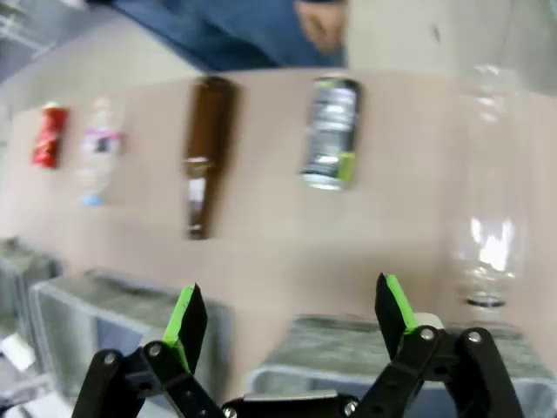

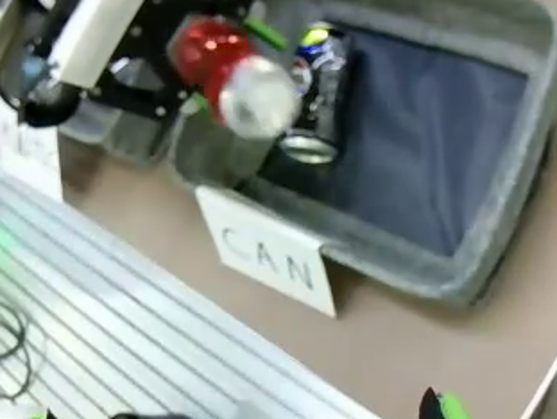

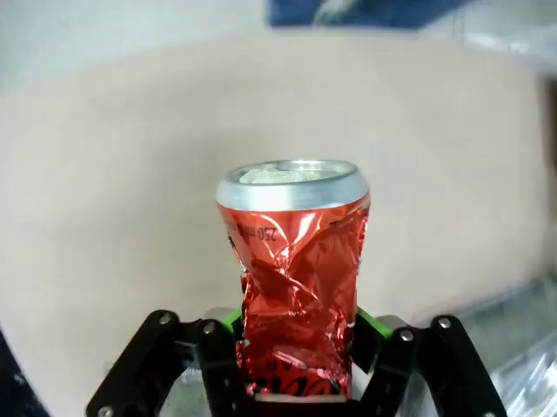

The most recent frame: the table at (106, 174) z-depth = 242 millimeters
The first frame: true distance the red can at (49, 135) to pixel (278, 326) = 542 millimeters
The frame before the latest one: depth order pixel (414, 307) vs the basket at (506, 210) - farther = pixel (414, 307)
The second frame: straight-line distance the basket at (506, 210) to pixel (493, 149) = 112 millimeters
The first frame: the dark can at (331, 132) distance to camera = 301 millimeters
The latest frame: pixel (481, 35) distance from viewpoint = 260 millimeters
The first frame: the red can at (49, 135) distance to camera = 485 millimeters
